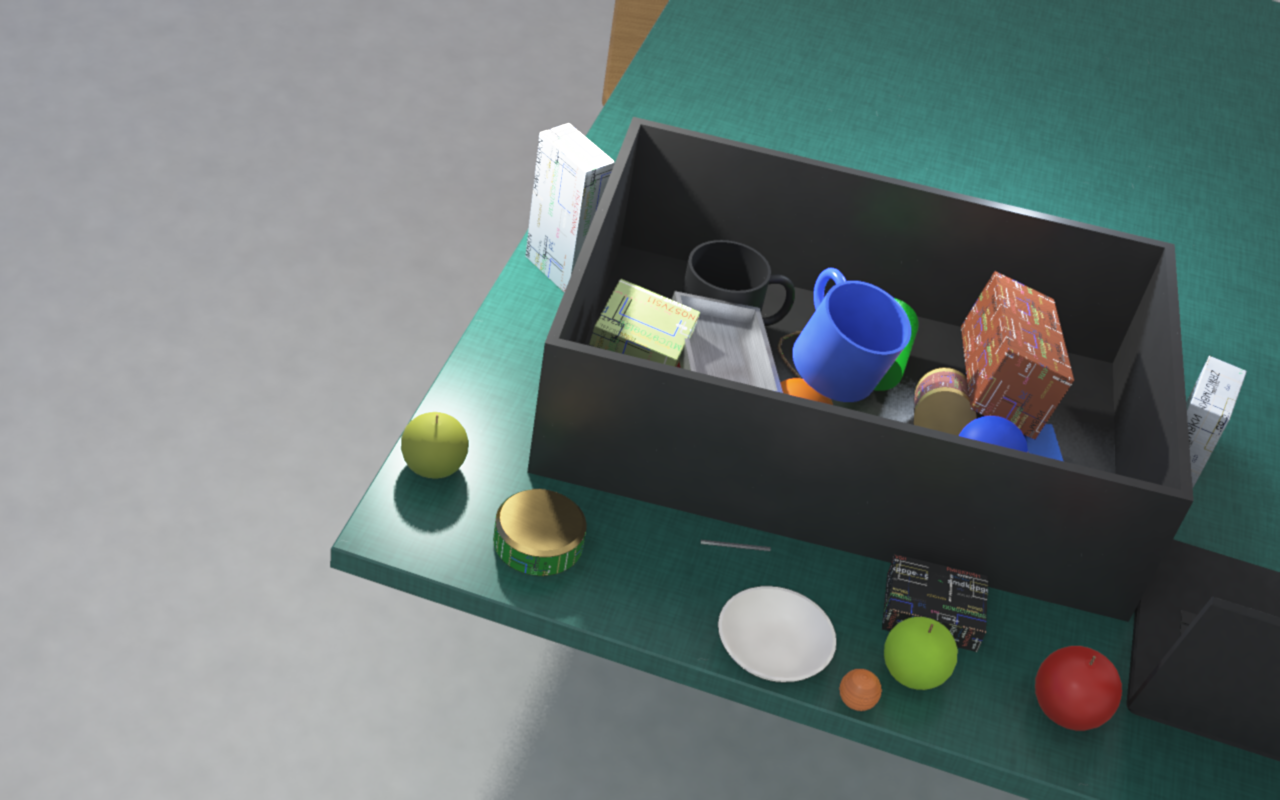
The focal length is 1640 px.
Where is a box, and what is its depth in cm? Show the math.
Pixel: (644, 325)
Opposite edges: (603, 311), (684, 344)
Span in pixels = √((684 − 603)² + (344 − 311)²) = 87 px
Physical span ≈ 8.7 cm
Distance from the camera = focal length × physical span / span in pixels = 1640 × 8.7 / 87 = 164.0 cm
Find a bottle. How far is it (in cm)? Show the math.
Pixel: (943, 402)
Opposite edges: (915, 392), (969, 405)
Span in pixels = √((969 − 915)² + (405 − 392)²) = 56 px
Physical span ≈ 5.7 cm
Distance from the camera = focal length × physical span / span in pixels = 1640 × 5.7 / 56 = 166.9 cm
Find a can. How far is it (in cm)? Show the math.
Pixel: (539, 532)
Opposite edges: (495, 525), (583, 539)
Span in pixels = √((583 − 495)² + (539 − 525)²) = 89 px
Physical span ≈ 8.2 cm
Distance from the camera = focal length × physical span / span in pixels = 1640 × 8.2 / 89 = 151.1 cm
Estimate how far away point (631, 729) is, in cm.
226.3
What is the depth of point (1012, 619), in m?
1.56
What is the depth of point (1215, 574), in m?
1.62
